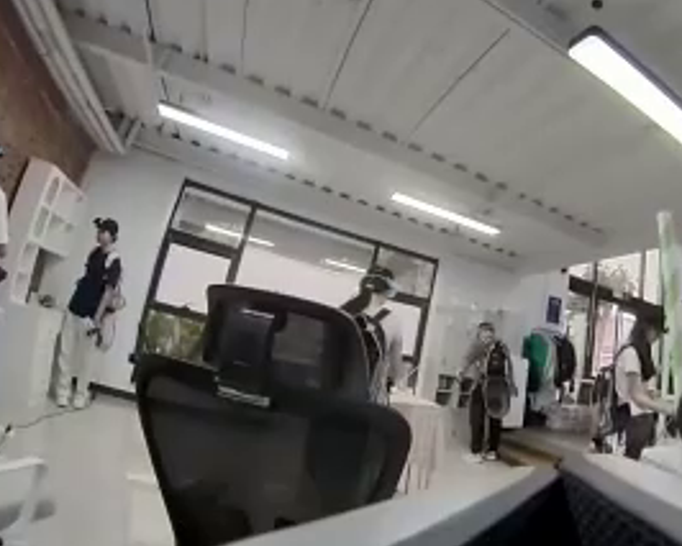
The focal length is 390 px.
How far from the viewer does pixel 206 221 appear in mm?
4816

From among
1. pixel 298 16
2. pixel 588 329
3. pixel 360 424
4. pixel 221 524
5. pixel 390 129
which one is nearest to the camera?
pixel 360 424

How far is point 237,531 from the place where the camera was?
0.73 m

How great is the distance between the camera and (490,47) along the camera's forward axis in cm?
197.3

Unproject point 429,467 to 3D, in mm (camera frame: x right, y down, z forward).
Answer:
(468, 1235, 2304)

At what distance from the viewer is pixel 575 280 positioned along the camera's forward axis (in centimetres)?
439.3

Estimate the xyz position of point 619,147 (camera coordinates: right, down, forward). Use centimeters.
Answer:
(193.4, -98.9, 226.0)

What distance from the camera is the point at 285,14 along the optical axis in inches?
92.81

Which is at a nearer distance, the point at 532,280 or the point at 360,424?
the point at 360,424

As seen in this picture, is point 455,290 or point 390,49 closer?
point 390,49

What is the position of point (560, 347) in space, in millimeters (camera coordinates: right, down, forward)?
(2774, 1019, 4476)

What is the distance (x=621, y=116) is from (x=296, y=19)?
2199mm

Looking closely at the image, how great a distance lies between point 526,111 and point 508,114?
5.76 inches

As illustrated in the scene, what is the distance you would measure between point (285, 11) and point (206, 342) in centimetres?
234.2

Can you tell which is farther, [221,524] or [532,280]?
[532,280]

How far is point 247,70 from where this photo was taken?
308.7 cm

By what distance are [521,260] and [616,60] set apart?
360.7cm

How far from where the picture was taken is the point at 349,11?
215.1cm

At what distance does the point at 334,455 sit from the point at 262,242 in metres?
4.42

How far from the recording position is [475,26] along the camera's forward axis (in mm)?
1885

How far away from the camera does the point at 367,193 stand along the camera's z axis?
15.479ft

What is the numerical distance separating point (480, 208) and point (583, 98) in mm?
1918

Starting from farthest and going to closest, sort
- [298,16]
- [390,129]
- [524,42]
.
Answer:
[390,129], [298,16], [524,42]
